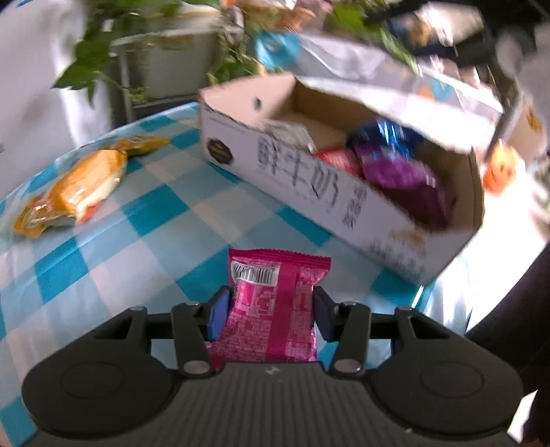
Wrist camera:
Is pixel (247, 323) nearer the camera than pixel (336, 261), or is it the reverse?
pixel (247, 323)
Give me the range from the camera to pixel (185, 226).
Depth: 0.222 meters.
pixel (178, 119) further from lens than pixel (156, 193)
Yes
